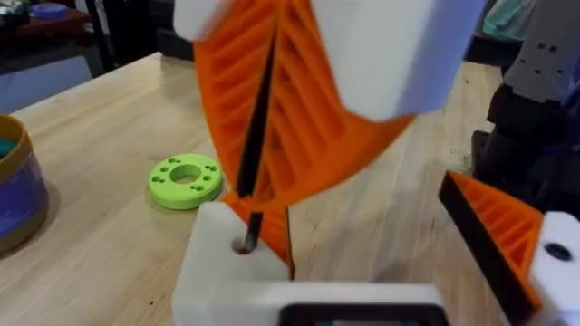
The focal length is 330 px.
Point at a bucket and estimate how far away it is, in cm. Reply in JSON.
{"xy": [23, 189], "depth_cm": 31.1}
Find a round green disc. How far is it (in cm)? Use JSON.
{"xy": [186, 176], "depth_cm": 42.9}
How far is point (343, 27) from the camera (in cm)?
8.3
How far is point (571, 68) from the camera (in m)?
0.335
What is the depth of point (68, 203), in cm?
38.5
